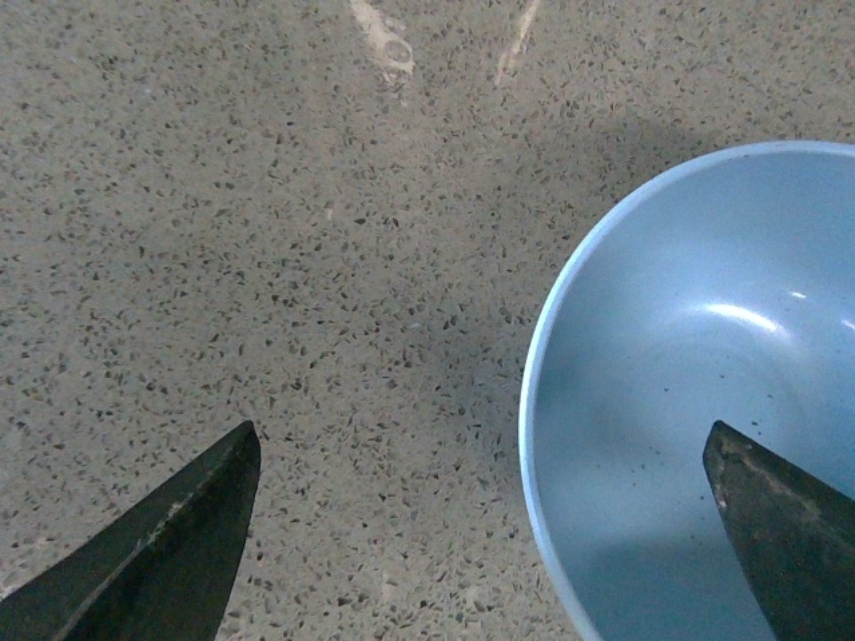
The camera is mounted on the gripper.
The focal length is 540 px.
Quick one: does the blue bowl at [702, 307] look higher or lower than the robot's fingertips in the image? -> higher
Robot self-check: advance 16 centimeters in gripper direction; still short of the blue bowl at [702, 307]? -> nope
